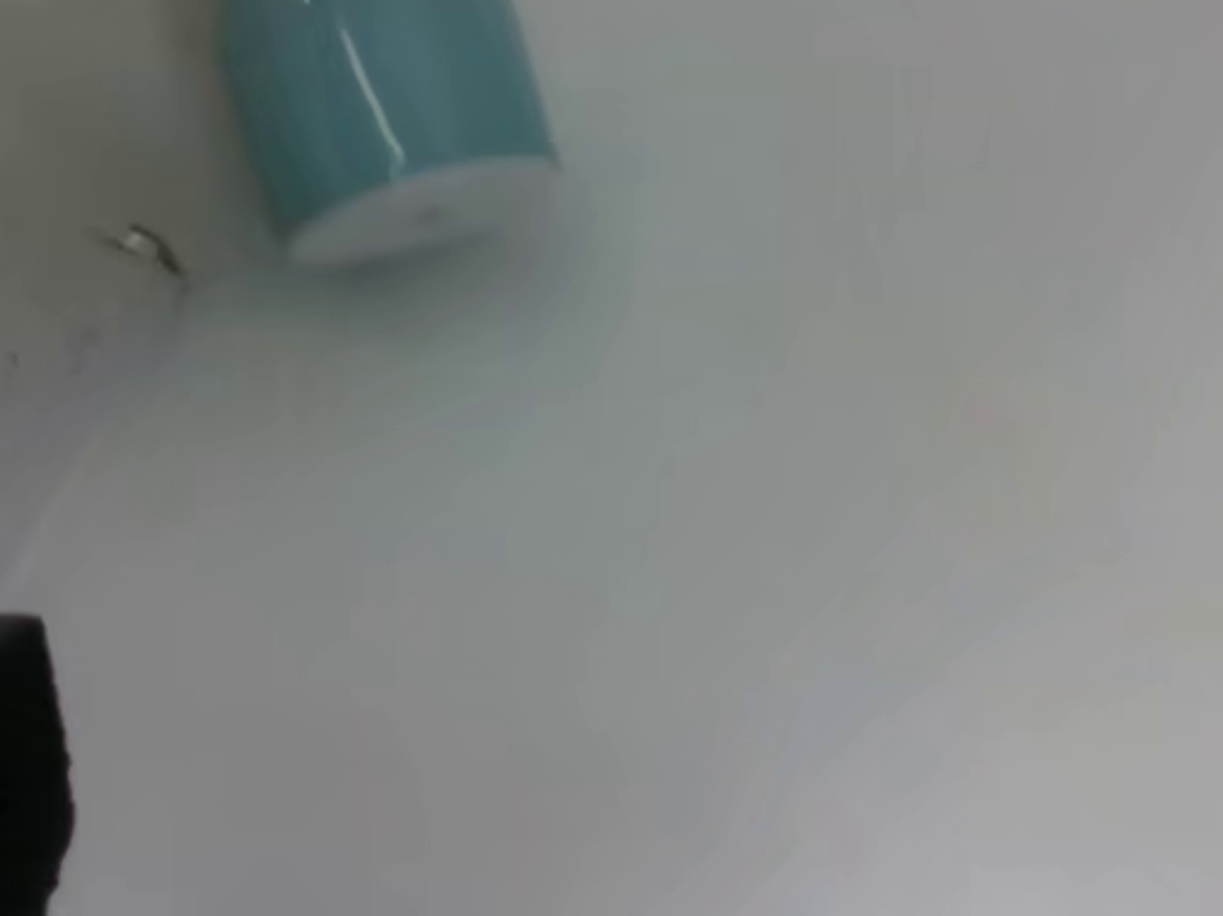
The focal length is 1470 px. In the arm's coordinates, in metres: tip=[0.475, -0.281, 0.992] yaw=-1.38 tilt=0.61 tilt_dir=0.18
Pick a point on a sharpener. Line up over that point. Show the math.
Sharpener: at (373, 56)
Spot straight below the gripper: (630, 672)
Error right in the image ≈ -0.052 m
Error up in the image ≈ 0.116 m
Image right, in the arm's axes = (cos(yaw), sin(yaw)) = (cos(-1.38), sin(-1.38)) = (0.190, -0.982)
Image up, in the arm's axes = (-sin(yaw), cos(yaw)) = (0.982, 0.190)
Move = error right × image right + error up × image up = -0.052 × (0.190, -0.982) + 0.116 × (0.982, 0.190) = (0.104, 0.073) m
Goal = tip + move = (0.475, -0.281) + (0.104, 0.073) = (0.579, -0.208) m
Distance to move = √(0.104² + 0.073²) = 0.127 m
Lined up before the move (within 0.02 m)? 0.127 ≥ 0.02, so no
